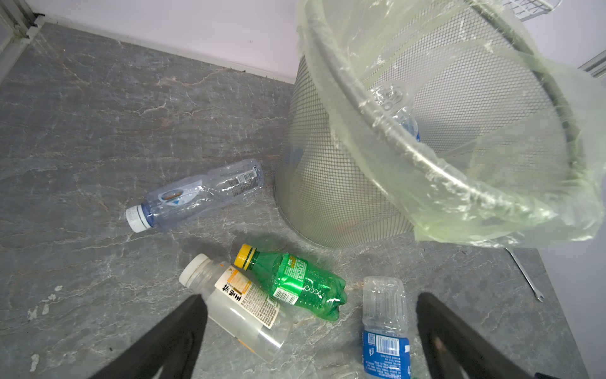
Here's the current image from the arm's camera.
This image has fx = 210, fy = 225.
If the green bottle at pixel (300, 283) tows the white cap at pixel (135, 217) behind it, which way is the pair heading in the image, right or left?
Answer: Right.
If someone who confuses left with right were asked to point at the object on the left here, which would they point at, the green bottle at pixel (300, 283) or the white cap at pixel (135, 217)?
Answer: The green bottle.
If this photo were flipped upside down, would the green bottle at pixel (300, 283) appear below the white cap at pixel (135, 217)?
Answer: No.
